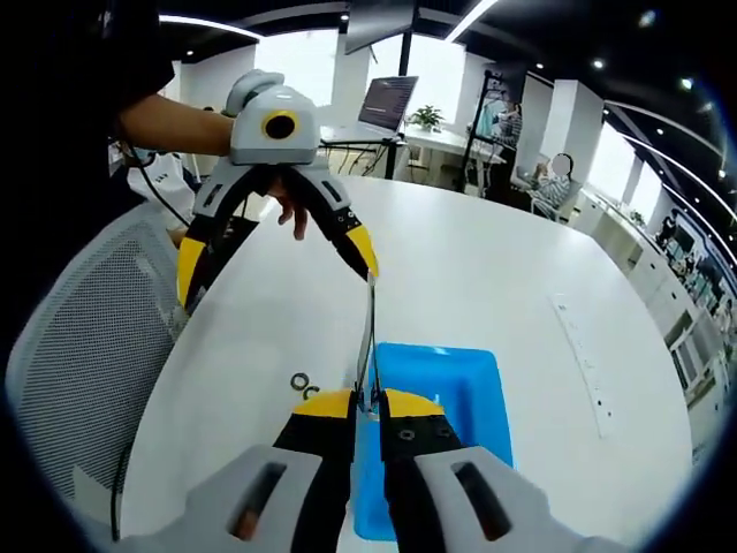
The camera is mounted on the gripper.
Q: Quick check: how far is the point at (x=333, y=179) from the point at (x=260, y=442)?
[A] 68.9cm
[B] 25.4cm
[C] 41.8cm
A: B
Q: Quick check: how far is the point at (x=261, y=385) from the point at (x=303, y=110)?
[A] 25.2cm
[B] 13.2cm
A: A
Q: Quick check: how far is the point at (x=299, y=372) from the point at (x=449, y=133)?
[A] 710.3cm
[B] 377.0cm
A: B
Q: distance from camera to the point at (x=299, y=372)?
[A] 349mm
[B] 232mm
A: B
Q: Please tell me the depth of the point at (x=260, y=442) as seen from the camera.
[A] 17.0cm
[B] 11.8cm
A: A
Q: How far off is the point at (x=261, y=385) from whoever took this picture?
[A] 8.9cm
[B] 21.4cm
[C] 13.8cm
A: B
